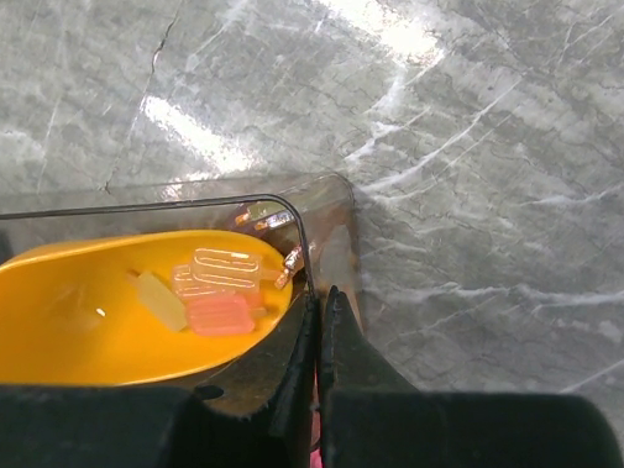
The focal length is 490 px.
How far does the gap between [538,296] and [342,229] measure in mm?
73

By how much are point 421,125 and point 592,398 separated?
0.379ft

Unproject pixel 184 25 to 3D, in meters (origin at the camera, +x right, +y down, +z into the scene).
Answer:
(-0.049, -0.080, 0.190)

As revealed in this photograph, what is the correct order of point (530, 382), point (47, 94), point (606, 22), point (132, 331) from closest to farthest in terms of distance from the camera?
point (606, 22)
point (530, 382)
point (132, 331)
point (47, 94)

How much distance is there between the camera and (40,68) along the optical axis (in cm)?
21.8

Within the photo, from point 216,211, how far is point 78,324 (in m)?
0.071

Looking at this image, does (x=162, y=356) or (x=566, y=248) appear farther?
(x=162, y=356)

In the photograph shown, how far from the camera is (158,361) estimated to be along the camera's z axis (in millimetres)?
187

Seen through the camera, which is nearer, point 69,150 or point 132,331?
point 132,331

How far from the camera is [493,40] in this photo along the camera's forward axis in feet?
0.506

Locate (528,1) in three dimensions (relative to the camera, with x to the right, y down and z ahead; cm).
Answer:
(6.7, -7.3, 14.8)

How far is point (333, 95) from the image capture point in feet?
0.579

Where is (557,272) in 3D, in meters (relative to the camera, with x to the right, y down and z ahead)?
(0.085, 0.013, 0.163)

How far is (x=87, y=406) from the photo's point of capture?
3.4cm

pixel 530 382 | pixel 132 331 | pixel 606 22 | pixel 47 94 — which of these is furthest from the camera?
pixel 47 94

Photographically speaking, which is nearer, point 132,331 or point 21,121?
point 132,331

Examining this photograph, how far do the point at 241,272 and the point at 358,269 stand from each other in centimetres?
4.5

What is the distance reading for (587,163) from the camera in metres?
0.152

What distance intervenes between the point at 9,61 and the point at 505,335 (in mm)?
240

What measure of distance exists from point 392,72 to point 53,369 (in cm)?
16.9

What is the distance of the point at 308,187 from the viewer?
176 millimetres

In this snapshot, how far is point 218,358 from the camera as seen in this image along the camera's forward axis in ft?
0.591

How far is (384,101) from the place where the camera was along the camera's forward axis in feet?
0.559
